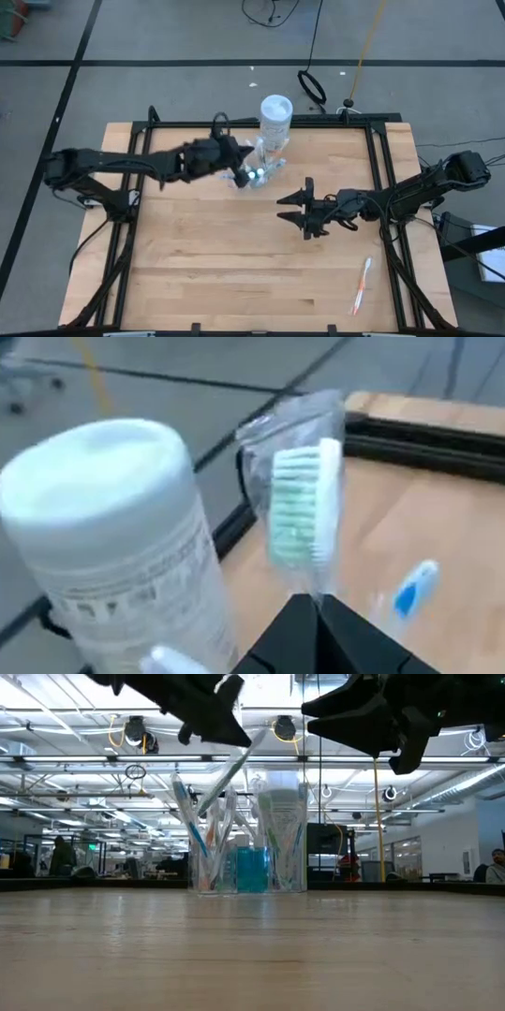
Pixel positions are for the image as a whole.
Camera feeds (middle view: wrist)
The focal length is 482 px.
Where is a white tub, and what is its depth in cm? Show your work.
Location: (132, 560)
Edges: (52, 606), (207, 528)
Span in pixels = sqrt((207 - 52)**2 + (606 - 528)**2) = 174 px
Physical span ~ 9.5 cm
Depth = focal length * physical span / span in pixels = 482 * 9.5 / 174 = 26.3 cm
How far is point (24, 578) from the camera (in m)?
1.846
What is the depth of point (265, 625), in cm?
42.8
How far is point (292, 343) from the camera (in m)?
3.389
